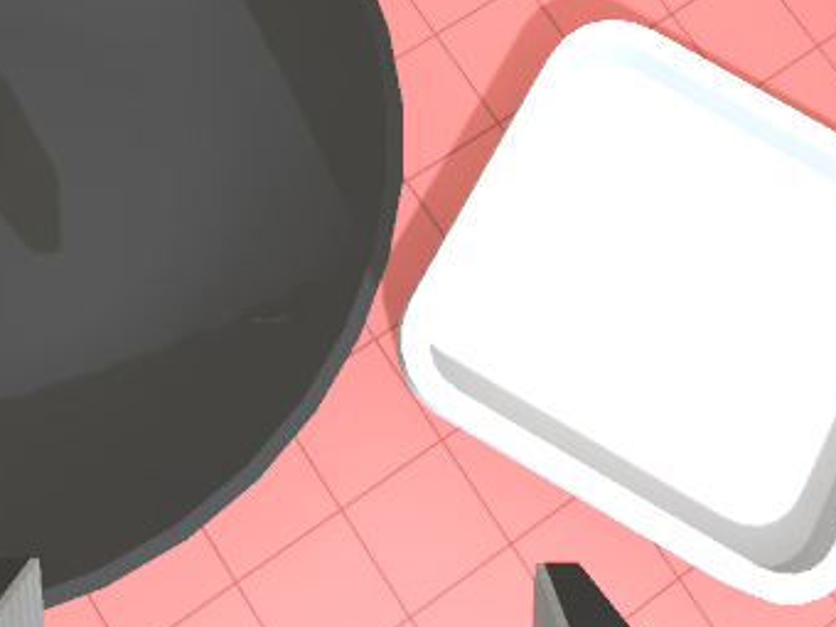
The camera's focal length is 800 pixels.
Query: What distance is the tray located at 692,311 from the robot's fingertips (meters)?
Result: 0.117 m
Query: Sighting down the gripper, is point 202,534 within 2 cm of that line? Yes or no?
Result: No
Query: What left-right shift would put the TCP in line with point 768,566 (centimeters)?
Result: 9.5 cm to the right
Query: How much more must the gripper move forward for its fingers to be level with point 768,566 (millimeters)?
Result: 63 mm
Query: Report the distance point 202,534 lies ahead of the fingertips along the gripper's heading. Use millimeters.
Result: 60 mm
